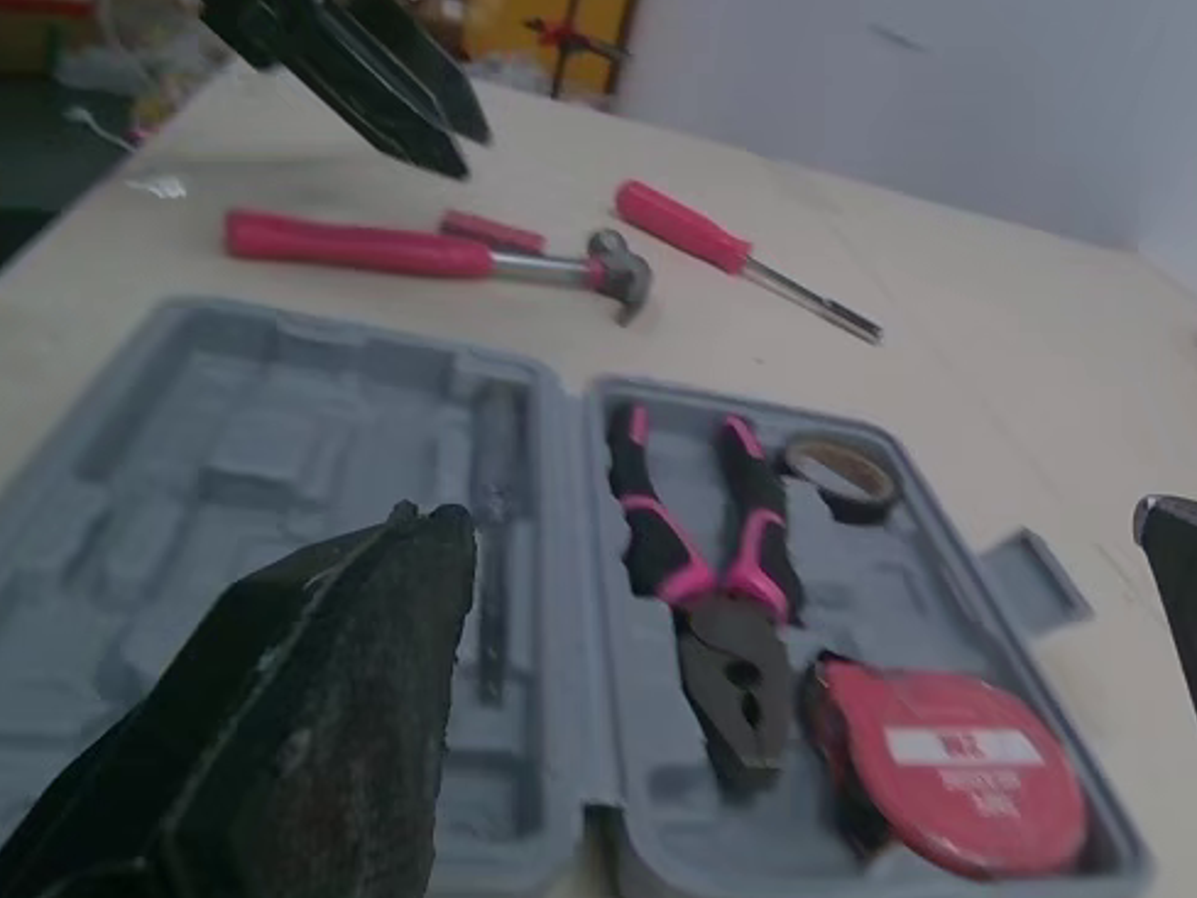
Q: Is the grey plastic tool case seen at column 248, row 431 nearer to the camera than the tape measure seen at column 946, row 767, or the other way round?
1: the grey plastic tool case
2: the tape measure
A: 2
Q: Give your best guess for how wide the tape measure seen at column 946, row 767 is.
1: 6.8 centimetres
2: 14.9 centimetres
A: 1
